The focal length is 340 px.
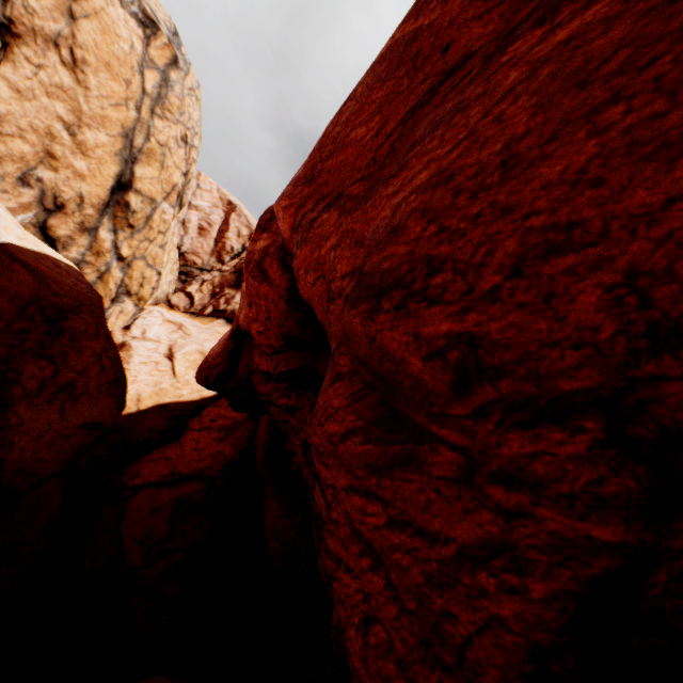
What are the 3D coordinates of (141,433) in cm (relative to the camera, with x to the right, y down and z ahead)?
(-1067, 492, 1820)

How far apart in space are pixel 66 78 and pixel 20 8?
2.38 metres

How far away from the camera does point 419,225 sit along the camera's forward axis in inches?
106

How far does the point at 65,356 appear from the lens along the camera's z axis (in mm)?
4988

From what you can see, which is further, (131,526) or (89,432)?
(131,526)

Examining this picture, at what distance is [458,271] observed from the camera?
7.91 ft

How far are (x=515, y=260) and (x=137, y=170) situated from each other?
854 inches

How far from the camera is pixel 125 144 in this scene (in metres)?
17.0

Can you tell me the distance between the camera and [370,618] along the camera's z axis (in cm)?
327

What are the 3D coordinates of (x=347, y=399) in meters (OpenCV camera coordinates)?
(0.07, 0.65, 3.80)

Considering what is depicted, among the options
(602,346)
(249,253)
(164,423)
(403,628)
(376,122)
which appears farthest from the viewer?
(164,423)

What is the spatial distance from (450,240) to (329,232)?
2049mm

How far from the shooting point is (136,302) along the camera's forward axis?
20938 millimetres

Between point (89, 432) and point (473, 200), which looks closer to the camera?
point (473, 200)

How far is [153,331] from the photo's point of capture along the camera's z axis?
20969mm

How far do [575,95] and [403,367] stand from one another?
2.23 m

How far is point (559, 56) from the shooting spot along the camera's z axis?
2.62 metres

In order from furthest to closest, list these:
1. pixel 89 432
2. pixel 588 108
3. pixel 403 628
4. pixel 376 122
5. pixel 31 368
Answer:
1. pixel 89 432
2. pixel 31 368
3. pixel 376 122
4. pixel 403 628
5. pixel 588 108

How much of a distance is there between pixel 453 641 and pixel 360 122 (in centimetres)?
545

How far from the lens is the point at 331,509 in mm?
4121

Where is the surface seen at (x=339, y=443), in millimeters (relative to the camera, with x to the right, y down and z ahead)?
(-18, 1137, 3811)

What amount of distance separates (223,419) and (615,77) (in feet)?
67.8

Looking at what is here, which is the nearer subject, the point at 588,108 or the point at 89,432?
the point at 588,108
